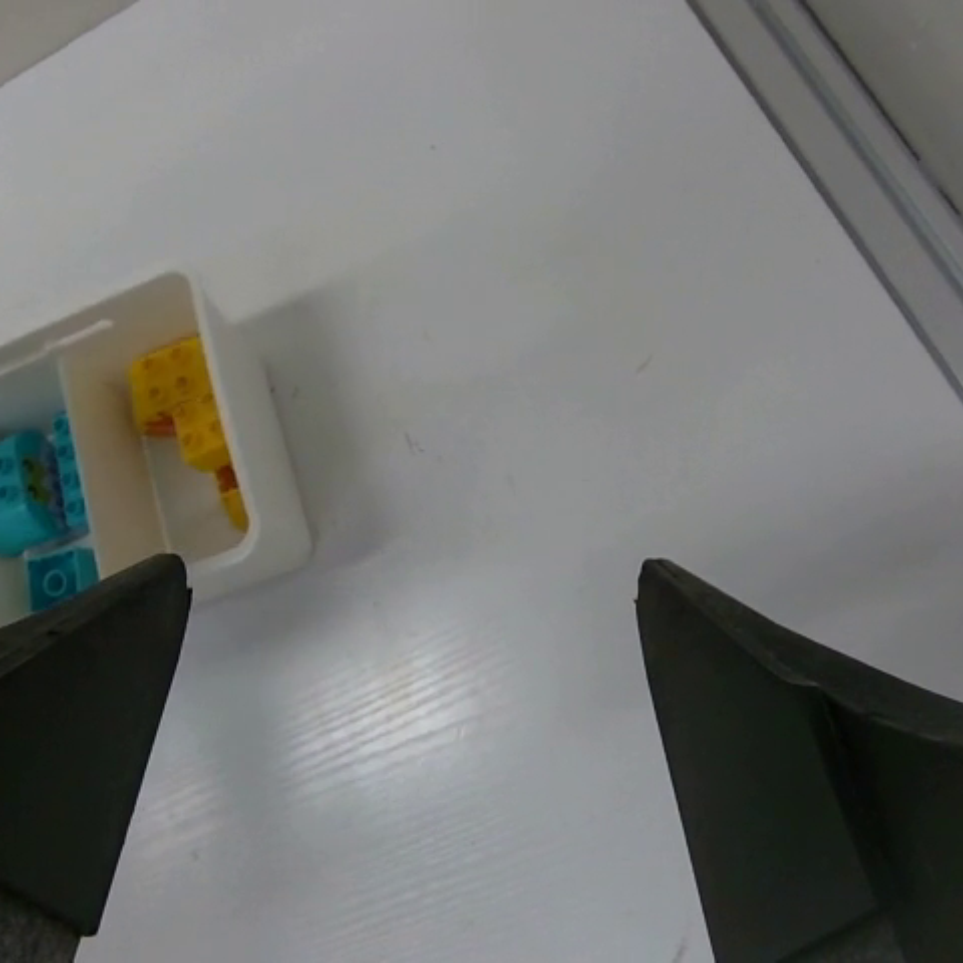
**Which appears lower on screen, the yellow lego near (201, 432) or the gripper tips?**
The gripper tips are lower in the image.

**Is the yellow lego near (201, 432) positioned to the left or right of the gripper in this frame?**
Should be left.

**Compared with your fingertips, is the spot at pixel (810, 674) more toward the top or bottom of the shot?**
The spot at pixel (810, 674) is closer to the bottom edge than the fingertips.

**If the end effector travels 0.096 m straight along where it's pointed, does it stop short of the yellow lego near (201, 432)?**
Yes.

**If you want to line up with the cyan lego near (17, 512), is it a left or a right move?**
Left, no doubt.

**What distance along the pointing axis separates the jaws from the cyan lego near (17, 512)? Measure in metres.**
Approx. 0.16 m.

